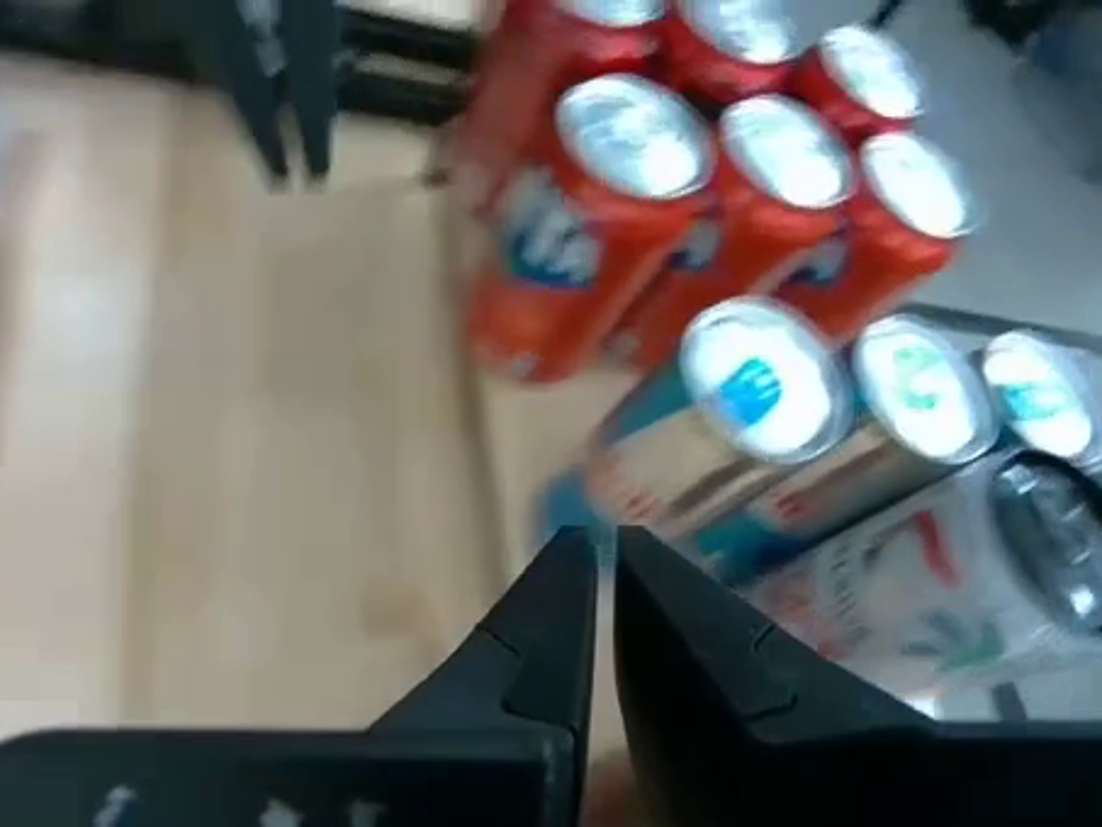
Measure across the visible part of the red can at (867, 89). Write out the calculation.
Actual span ~ 5.3 cm
Edge pixels: (818, 44), (908, 126)
Span in the image = sqrt((908 - 818)**2 + (126 - 44)**2) = 122 px
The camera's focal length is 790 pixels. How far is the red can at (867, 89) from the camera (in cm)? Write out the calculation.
Depth = focal length * actual span / span in the image = 790 * 5.3 / 122 = 34.3 cm
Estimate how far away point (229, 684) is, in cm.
30.2
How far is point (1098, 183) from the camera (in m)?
2.69
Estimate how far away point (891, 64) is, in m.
0.36
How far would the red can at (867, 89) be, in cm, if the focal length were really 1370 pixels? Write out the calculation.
Depth = focal length * actual span / span in the image = 1370 * 5.3 / 122 = 59.5 cm
